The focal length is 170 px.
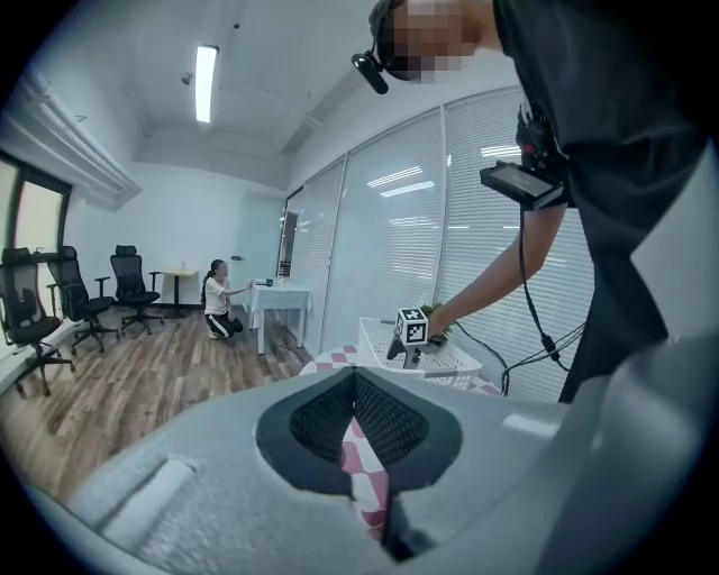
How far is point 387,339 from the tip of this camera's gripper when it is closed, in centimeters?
57.1

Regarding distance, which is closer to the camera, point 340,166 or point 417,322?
point 417,322

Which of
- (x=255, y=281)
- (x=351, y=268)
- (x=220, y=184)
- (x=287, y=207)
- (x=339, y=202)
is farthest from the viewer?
(x=287, y=207)

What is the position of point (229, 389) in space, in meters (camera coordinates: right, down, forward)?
(-1.068, 0.886, 1.097)

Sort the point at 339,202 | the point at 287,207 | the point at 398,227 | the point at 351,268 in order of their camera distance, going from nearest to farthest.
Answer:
the point at 398,227 → the point at 351,268 → the point at 339,202 → the point at 287,207

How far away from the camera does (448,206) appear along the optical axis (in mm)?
862

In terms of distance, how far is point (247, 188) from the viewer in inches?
105.30

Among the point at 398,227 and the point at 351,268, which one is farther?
the point at 351,268

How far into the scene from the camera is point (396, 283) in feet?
3.682

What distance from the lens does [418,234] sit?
100.7 centimetres

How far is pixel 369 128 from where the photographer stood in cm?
137.5

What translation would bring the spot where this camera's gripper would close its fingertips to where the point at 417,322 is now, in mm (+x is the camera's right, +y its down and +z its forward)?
(146, 44, 300)

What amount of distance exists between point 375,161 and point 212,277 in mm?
2236

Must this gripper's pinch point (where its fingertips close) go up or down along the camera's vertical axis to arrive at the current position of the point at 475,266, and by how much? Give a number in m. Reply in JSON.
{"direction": "up", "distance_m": 0.144}

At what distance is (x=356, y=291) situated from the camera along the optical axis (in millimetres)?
1413

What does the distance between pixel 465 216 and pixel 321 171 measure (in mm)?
2010

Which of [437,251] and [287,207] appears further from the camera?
[287,207]

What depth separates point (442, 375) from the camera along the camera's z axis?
300 mm

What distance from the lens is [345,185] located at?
1.624 metres

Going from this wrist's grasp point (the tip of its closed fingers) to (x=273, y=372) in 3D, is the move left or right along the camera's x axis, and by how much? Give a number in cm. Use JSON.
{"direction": "left", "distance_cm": 83.7}

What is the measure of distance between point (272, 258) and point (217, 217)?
131.6 centimetres

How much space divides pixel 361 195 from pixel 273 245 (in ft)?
8.090

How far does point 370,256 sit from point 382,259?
0.135 m

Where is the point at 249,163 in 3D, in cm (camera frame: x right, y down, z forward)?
(-209.0, -238.1, 258.4)

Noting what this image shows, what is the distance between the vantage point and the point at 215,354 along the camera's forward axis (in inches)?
58.15

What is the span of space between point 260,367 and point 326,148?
2.873 metres

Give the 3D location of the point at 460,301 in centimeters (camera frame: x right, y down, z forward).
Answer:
(27.7, 4.6, 41.3)
